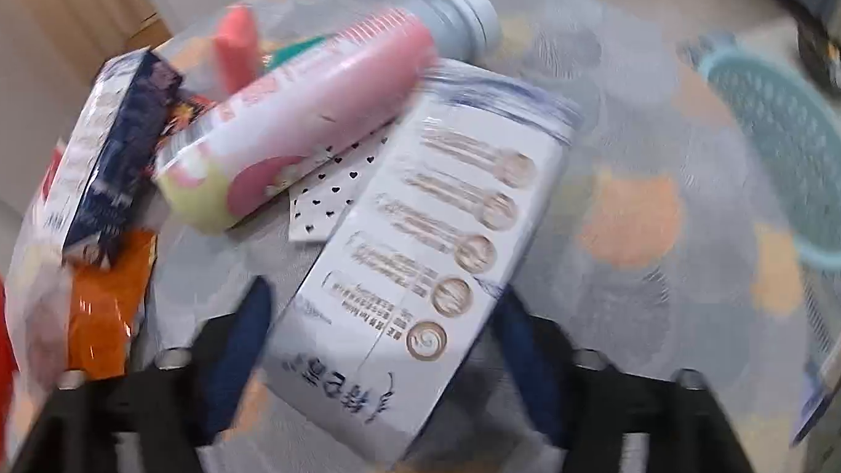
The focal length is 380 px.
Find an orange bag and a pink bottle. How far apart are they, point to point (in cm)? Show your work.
Orange bag: at (106, 298), depth ≈ 16.4 cm
Pink bottle: at (291, 120), depth ≈ 14.4 cm
Difference across the image ≈ 14.7 cm
Depth difference = 16.4 - 14.4 = 2.0 cm
Distance = √(difference across the image² + depth difference²) = √(14.7² + 2.0²) = 14.8 cm
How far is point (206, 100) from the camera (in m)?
0.21
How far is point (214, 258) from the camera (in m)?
0.17
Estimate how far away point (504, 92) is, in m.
0.11
